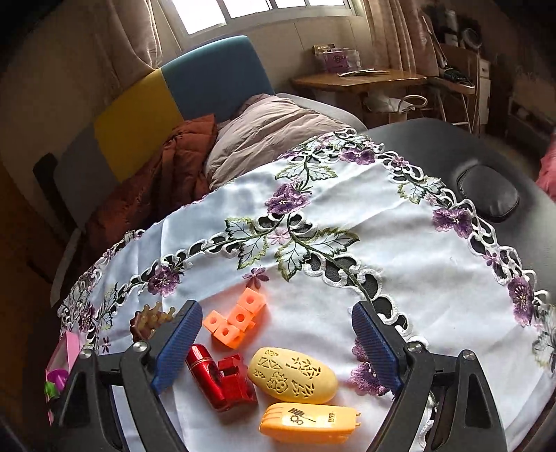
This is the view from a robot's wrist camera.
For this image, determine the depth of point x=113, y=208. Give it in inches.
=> 23.1 inches
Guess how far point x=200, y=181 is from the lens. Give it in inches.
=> 20.8 inches
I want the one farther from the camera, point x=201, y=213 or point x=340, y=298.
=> point x=201, y=213
